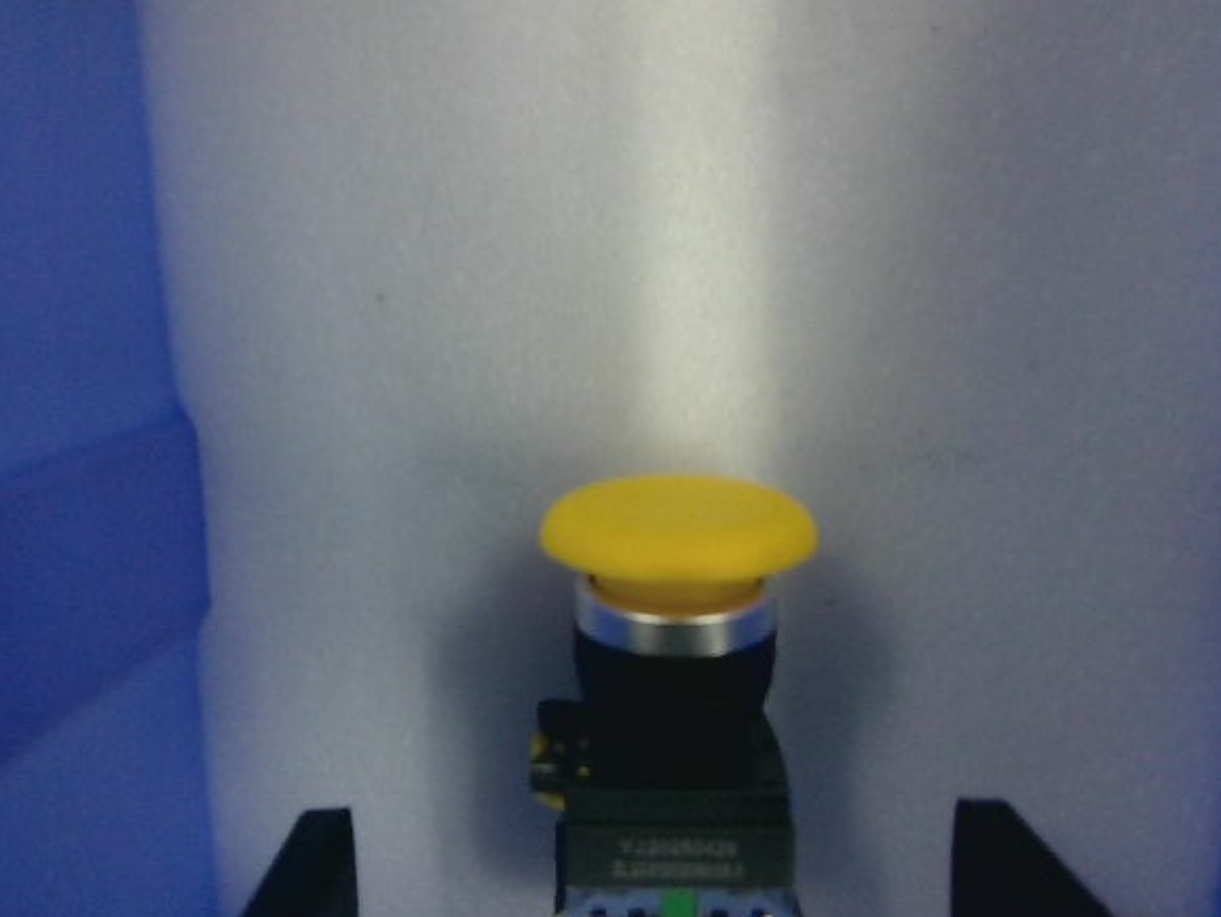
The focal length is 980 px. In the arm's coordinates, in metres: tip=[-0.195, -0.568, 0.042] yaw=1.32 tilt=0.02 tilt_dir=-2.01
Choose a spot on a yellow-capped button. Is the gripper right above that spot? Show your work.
Yellow-capped button: at (668, 546)
Spot straight below the gripper: (648, 827)
Gap right in the picture: about 0.003 m
Gap up in the picture: about 0.049 m
Picture right, in the arm's axes = (cos(yaw), sin(yaw)) = (cos(1.32), sin(1.32)) = (0.248, 0.969)
Picture up, in the arm's axes = (-sin(yaw), cos(yaw)) = (-0.969, 0.248)
Move = gap right * picture right + gap up * picture up = 0.003 * (0.248, 0.969) + 0.049 * (-0.969, 0.248) = (-0.047, 0.015) m
Goal = tip + move = (-0.195, -0.568) + (-0.047, 0.015) = (-0.242, -0.553) m
Length of the move = sqrt((-0.047)^2 + 0.015^2) = 0.049 m
Lined up (within 0.02 m)? 0.049 >= 0.02, so no
